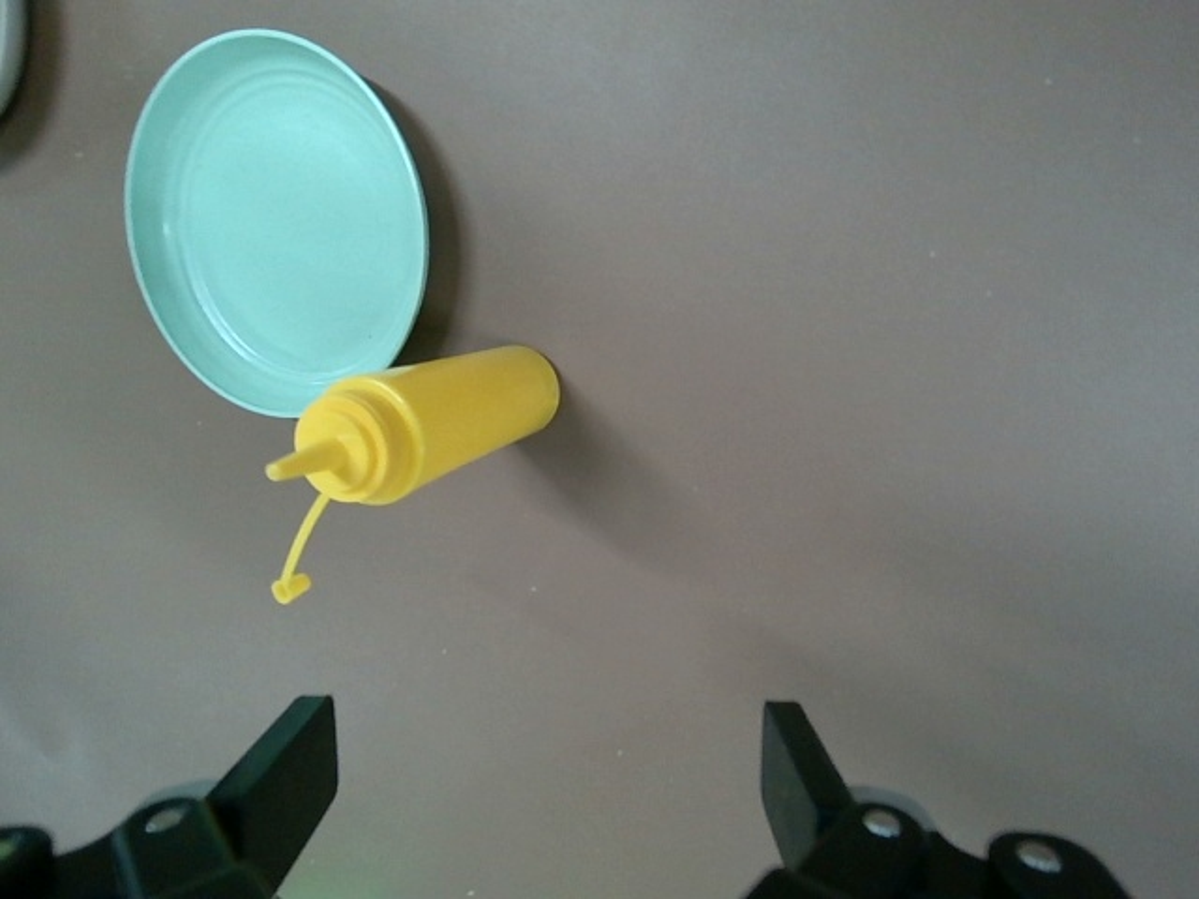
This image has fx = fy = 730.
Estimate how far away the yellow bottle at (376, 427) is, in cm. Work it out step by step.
Real size ≈ 4.5 cm
Edges: (343, 380), (417, 486)
Size in pixels = √((417 - 343)² + (486 - 380)²) = 129 px
Distance from the camera = focal length × real size / size in pixels = 730 × 4.5 / 129 = 25.5 cm
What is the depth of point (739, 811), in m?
0.40
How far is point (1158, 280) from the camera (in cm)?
28.2
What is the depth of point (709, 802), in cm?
40.5
